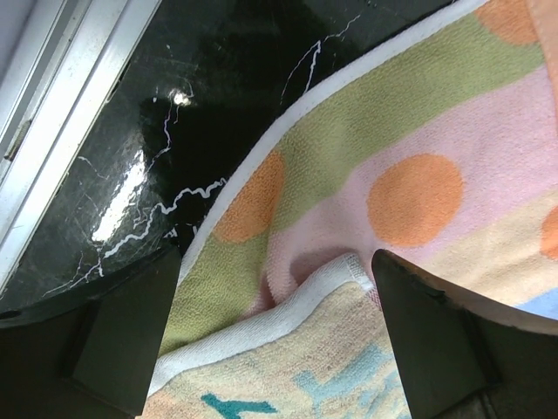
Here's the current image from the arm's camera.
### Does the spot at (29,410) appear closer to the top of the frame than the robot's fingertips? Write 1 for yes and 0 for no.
0.

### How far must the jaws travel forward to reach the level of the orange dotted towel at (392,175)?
Looks like 2.5 cm.

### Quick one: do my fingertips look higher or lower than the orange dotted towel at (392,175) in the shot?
In the shot, the fingertips appear lower than the orange dotted towel at (392,175).

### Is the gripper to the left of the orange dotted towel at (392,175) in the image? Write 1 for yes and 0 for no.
1

